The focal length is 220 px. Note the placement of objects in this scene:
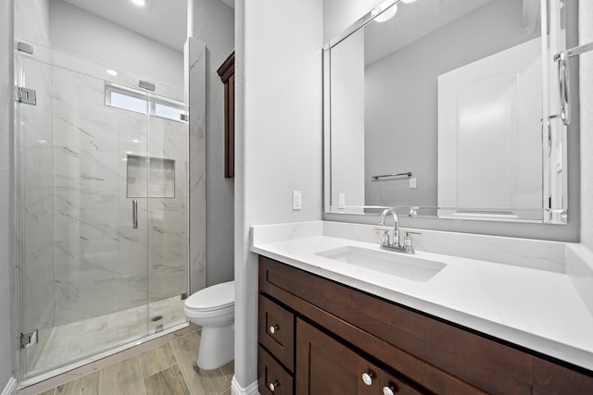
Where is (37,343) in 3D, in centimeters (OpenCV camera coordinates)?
(-174, 98, 151)

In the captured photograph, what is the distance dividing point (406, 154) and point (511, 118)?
43 cm

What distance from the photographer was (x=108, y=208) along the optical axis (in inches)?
85.7

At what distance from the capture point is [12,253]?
4.31ft

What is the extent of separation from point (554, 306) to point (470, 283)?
0.17m

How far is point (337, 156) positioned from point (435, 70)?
0.69 meters

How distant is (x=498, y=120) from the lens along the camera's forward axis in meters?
0.95

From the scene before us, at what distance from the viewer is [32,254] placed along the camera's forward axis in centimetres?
160

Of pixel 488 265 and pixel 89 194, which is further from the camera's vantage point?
pixel 89 194

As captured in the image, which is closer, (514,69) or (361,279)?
(361,279)

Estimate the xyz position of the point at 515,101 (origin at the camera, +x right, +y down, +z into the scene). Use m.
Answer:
(0.88, -0.39, 0.90)

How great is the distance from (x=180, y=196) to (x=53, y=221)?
38.3 inches

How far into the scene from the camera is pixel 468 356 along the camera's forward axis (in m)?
0.50

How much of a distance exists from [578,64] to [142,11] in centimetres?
341

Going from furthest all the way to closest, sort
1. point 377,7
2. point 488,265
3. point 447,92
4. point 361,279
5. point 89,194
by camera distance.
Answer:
point 89,194 → point 377,7 → point 447,92 → point 488,265 → point 361,279

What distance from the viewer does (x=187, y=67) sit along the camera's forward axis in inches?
84.3

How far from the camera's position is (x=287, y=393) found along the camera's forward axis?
0.97 m

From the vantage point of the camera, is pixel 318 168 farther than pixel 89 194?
No

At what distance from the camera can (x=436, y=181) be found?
1123 millimetres

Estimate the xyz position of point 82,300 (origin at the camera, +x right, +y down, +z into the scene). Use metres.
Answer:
(-1.94, 0.93, 2.04)

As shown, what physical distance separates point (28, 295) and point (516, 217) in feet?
9.12

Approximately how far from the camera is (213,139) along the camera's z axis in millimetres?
2262

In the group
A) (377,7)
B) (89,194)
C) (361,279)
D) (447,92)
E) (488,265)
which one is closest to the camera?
(361,279)
